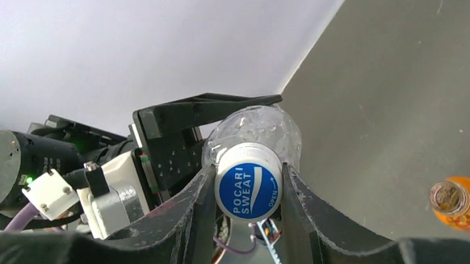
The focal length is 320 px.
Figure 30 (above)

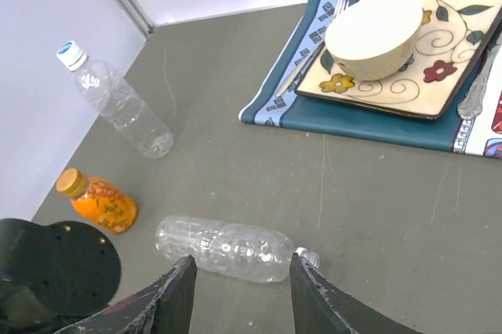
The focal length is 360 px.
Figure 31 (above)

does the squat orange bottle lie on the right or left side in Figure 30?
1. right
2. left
1
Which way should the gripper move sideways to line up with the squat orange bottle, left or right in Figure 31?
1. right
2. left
2
